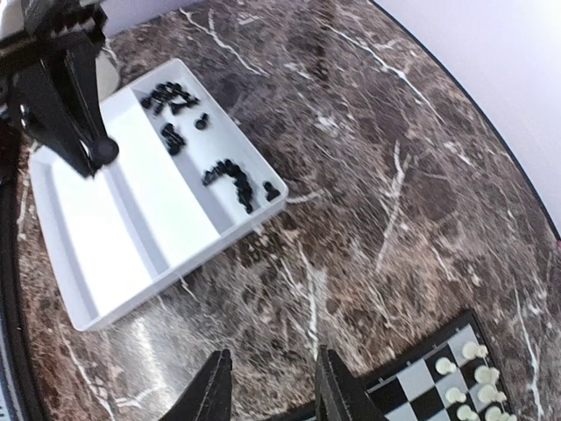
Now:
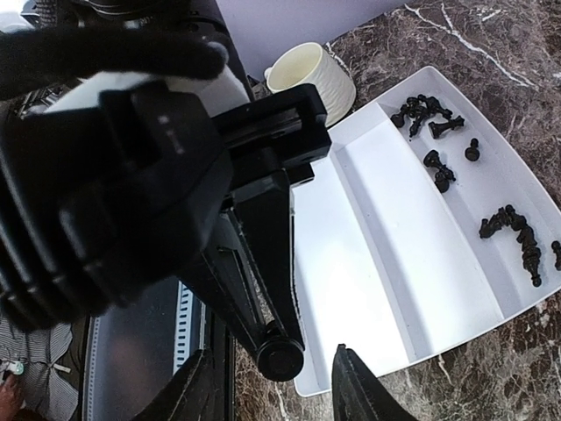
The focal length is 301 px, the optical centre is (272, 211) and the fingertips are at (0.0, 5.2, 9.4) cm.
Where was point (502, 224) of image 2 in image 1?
[221, 173]
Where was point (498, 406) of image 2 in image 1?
[241, 312]
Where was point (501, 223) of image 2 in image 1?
[220, 172]
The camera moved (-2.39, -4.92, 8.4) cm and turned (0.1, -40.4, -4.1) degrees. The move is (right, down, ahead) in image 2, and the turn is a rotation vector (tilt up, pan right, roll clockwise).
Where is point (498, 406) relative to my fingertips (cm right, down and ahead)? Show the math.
Same point in image 1: (241, 312)
Lens distortion: too large to triangulate
Estimated depth ≈ 15.6 cm
Right of the camera ≈ 18.0 cm
Down from the camera ≈ 15.5 cm
From the fingertips = (right, down, depth) − fingertips = (18.0, 15.5, 15.6) − (0.0, 5.2, 9.4) = (18.0, 10.3, 6.2) cm
Between the fingers? no
